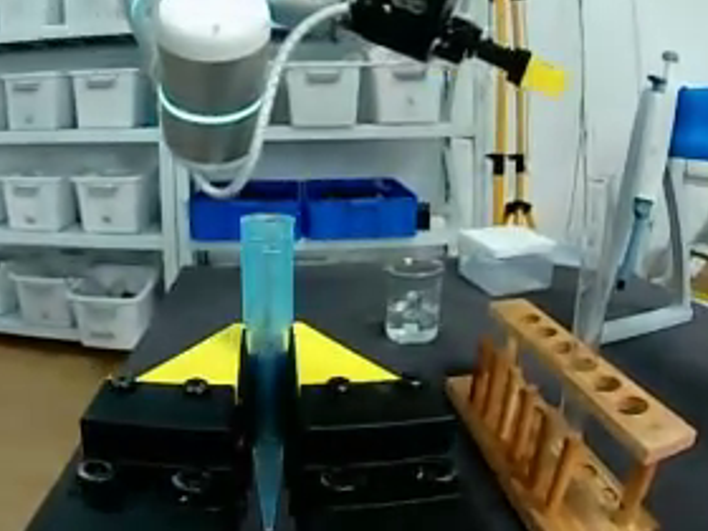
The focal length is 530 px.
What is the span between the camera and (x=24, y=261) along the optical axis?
2151 mm

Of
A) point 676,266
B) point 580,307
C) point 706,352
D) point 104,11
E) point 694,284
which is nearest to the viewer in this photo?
point 580,307

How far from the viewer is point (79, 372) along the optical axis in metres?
1.882

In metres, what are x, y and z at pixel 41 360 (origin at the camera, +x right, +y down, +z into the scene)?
(-1.245, 0.458, 1.917)

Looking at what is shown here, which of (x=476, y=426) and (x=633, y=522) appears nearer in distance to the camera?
(x=633, y=522)

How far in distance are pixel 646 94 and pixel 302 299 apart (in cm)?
49.8

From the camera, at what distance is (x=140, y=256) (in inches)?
88.65

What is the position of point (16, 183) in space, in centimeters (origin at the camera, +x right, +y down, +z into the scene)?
(-134.3, -27.2, 181.5)

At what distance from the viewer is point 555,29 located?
8.067 ft

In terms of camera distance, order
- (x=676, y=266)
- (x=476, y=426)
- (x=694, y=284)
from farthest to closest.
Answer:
(x=694, y=284), (x=676, y=266), (x=476, y=426)

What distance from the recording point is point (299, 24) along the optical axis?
437mm

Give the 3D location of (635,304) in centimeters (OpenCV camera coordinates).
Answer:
(37.0, 7.1, 63.4)

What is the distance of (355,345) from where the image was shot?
588 mm

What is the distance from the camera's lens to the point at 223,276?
32.02 inches

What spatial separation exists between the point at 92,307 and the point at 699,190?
3.320m

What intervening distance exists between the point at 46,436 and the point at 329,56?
1.904m

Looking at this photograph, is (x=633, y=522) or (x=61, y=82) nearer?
(x=633, y=522)

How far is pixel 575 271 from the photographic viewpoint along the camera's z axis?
30.84 inches

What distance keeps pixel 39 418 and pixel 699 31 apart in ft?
12.818

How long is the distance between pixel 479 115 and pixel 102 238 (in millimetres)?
1551

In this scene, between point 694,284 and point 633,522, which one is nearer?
point 633,522

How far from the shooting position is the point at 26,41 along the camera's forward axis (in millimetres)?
1798

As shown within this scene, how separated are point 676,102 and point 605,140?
2.541m
